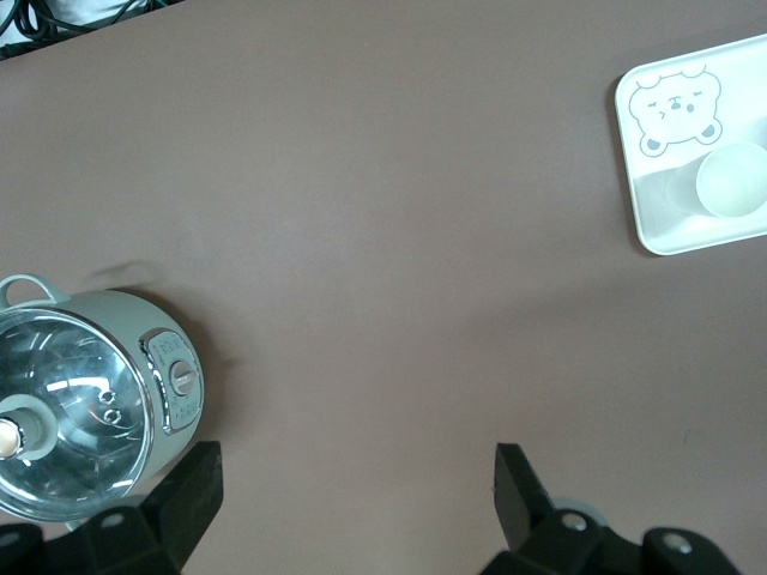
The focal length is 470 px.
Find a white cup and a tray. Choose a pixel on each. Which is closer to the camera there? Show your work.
White cup: at (723, 185), depth ≈ 46.8 cm
Tray: at (683, 107), depth ≈ 53.7 cm
Depths: 46.8 < 53.7
Closer to the camera: white cup
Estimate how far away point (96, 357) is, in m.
0.57
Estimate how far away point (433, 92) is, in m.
0.56
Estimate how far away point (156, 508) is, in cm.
11.4
